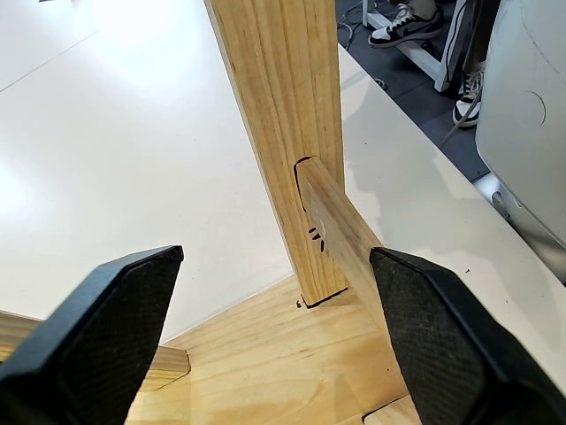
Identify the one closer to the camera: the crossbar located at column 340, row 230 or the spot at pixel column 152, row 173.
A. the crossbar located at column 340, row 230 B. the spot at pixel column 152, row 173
A.
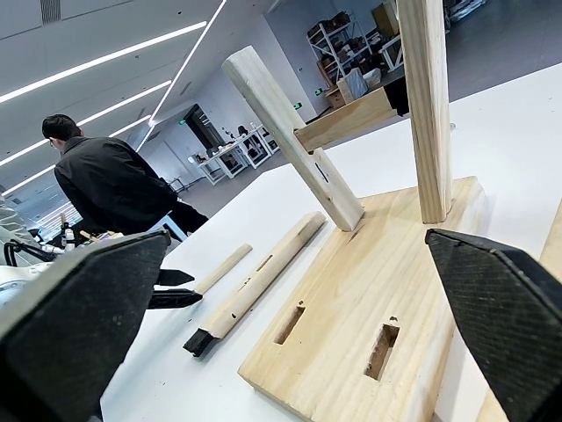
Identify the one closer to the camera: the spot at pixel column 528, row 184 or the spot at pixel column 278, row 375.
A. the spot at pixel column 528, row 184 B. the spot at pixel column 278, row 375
B.
